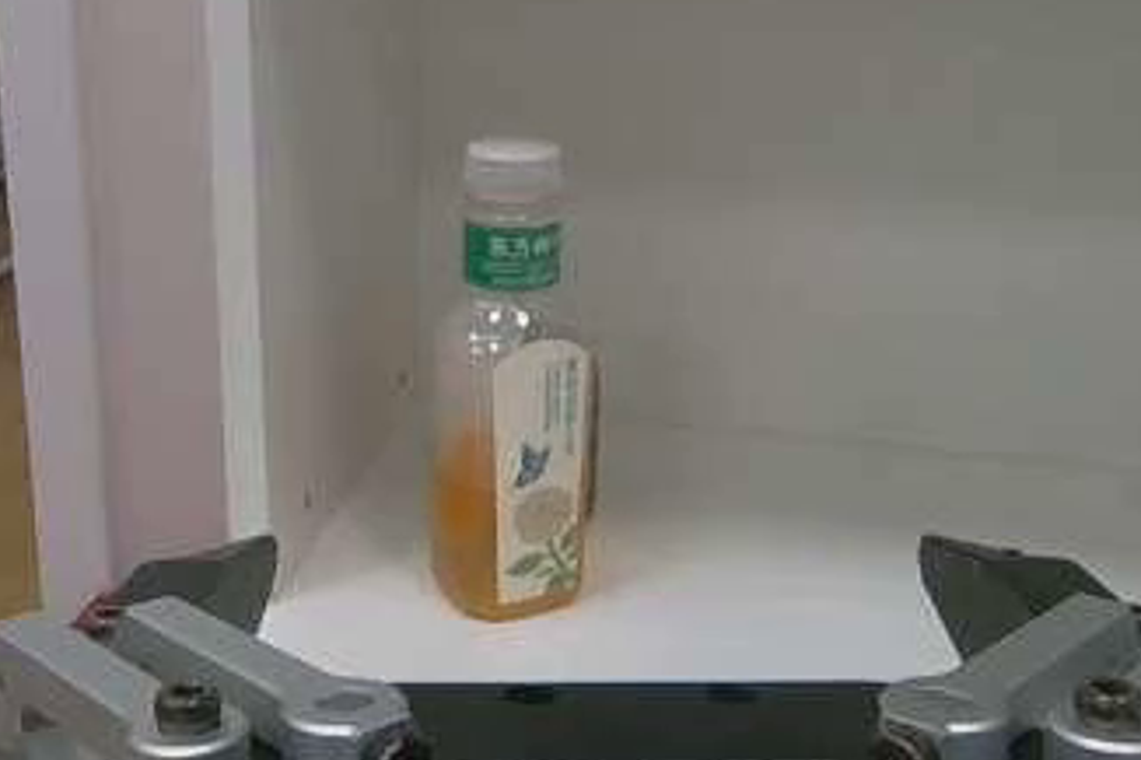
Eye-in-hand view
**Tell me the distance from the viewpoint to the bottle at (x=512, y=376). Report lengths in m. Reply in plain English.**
The camera is 0.560 m from the bottle at (x=512, y=376).

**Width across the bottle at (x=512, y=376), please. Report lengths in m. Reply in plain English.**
Approximately 0.066 m.

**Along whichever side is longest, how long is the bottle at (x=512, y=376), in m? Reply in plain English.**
0.205 m, roughly.

